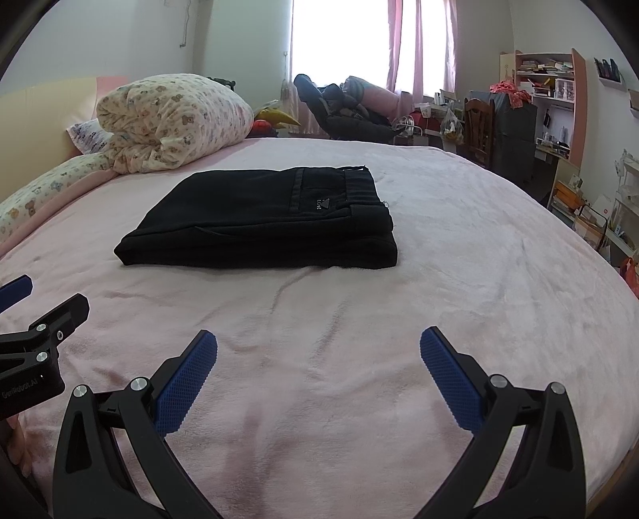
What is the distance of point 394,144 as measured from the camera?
156.9 centimetres

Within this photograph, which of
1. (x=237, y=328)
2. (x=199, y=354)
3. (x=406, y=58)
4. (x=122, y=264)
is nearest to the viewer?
(x=199, y=354)

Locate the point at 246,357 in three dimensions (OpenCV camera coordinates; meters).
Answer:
(-0.048, 0.065, 0.150)

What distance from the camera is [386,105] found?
142.5cm

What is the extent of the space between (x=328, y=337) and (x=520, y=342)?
16.4 centimetres

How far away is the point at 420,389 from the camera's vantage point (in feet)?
0.41

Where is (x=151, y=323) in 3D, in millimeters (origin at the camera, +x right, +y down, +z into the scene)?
(-135, 51, 160)

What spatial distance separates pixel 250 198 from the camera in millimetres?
312

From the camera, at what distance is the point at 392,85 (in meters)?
1.78

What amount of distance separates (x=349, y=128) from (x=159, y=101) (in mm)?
1205

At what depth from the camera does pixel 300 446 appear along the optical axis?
0.10m

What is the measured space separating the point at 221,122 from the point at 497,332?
94.9 cm

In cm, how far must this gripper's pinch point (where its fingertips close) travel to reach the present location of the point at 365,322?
6.2

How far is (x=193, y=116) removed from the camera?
0.58 m

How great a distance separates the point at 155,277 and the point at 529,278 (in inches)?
17.02

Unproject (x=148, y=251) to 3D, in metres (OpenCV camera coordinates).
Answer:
(-0.187, -0.009, 0.223)

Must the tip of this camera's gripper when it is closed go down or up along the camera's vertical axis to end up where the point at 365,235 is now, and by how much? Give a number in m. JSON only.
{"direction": "up", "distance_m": 0.062}

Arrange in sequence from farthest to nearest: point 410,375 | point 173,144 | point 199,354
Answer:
point 173,144
point 410,375
point 199,354

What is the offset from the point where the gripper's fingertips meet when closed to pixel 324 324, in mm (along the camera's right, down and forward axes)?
(3, 11, 50)

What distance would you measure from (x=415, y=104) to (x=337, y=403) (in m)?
2.55

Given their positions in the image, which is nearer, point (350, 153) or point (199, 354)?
point (199, 354)

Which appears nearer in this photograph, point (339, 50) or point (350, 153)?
point (350, 153)

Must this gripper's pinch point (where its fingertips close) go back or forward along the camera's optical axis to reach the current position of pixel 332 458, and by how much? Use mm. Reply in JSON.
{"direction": "back", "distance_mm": 37}

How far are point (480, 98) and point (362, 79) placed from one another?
92.0 cm

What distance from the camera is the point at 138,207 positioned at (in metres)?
0.39

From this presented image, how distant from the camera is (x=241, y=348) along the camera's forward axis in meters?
0.16

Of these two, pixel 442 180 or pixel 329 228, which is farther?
pixel 442 180
